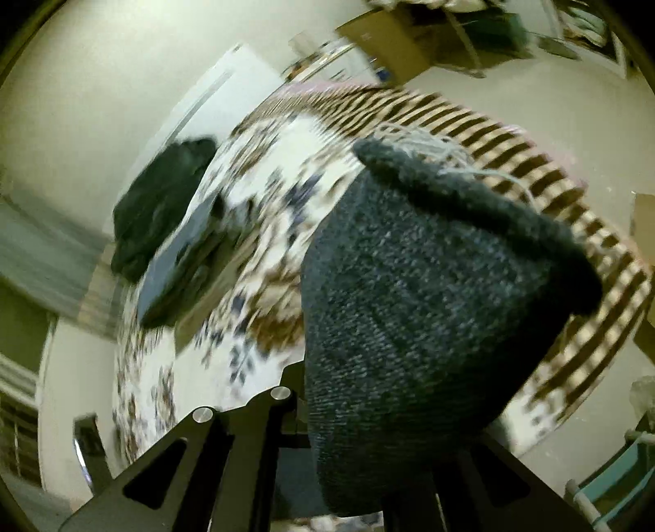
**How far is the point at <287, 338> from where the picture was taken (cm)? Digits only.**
17.0

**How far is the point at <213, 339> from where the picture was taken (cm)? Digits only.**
23.2

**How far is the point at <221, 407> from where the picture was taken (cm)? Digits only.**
18.7

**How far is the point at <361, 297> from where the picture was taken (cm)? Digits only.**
5.3

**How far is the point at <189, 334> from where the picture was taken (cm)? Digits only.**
26.9

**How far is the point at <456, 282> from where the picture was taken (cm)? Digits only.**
3.9

